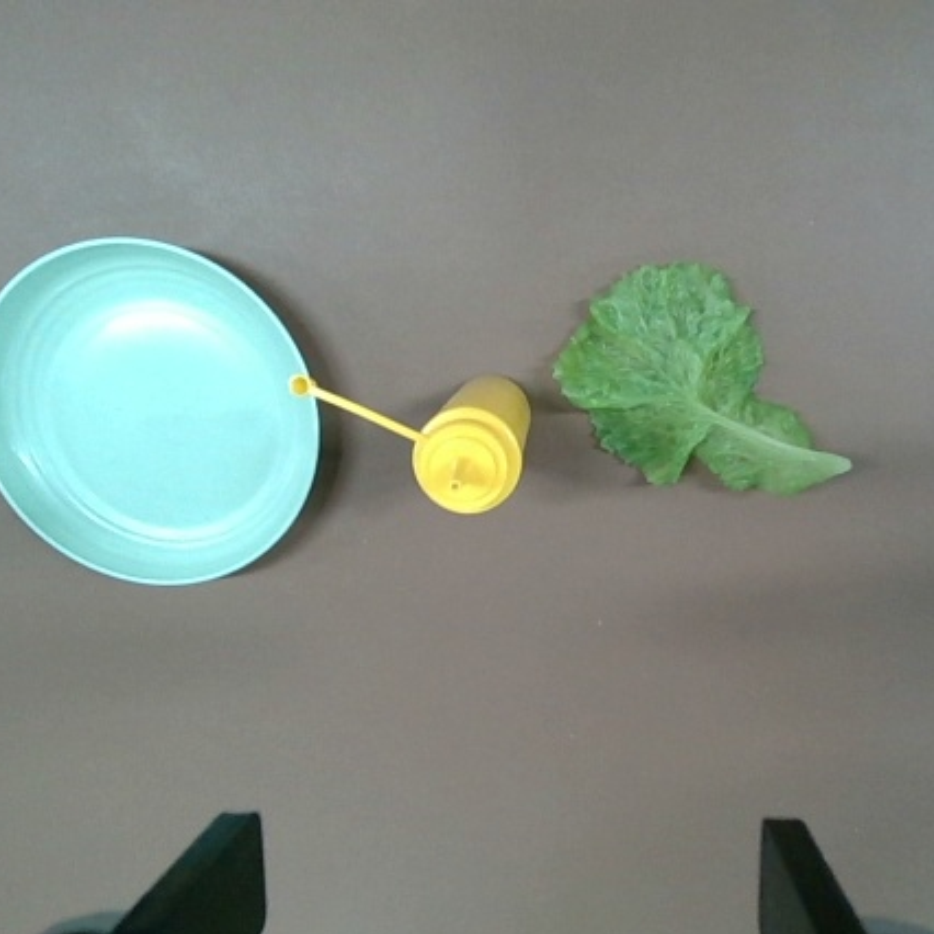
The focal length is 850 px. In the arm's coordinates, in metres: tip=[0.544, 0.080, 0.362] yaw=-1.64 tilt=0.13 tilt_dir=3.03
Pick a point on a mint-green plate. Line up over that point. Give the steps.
Mint-green plate: pixel (143, 433)
Spot straight below the gripper: (554, 481)
Gap right in the picture ~ -0.245 m
Gap up in the picture ~ 0.034 m
Picture right, in the arm's axes = (cos(yaw), sin(yaw)) = (cos(-1.64), sin(-1.64)) = (-0.069, -0.998)
Picture up, in the arm's axes = (-sin(yaw), cos(yaw)) = (0.998, -0.069)
Move = gap right * picture right + gap up * picture up = -0.245 * (-0.069, -0.998) + 0.034 * (0.998, -0.069) = (0.051, 0.242) m
New position = tip + move = (0.544, 0.080) + (0.051, 0.242) = (0.595, 0.322) m
Distance to move = sqrt(0.051**2 + 0.242**2) = 0.247 m
Lined up before the move (within 0.02 m)? 0.247 >= 0.02, so no
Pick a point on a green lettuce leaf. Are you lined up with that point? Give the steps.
Green lettuce leaf: pixel (665, 360)
Spot straight below the gripper: (554, 481)
Gap right in the picture ~ 0.064 m
Gap up in the picture ~ 0.073 m
Picture right, in the arm's axes = (cos(yaw), sin(yaw)) = (cos(-1.64), sin(-1.64)) = (-0.069, -0.998)
Picture up, in the arm's axes = (-sin(yaw), cos(yaw)) = (0.998, -0.069)
Move = gap right * picture right + gap up * picture up = 0.064 * (-0.069, -0.998) + 0.073 * (0.998, -0.069) = (0.068, -0.069) m
New position = tip + move = (0.544, 0.080) + (0.068, -0.069) = (0.612, 0.011) m
Distance to move = sqrt(0.068**2 + (-0.069)**2) = 0.097 m
Lined up (within 0.02 m)? 0.097 >= 0.02, so no
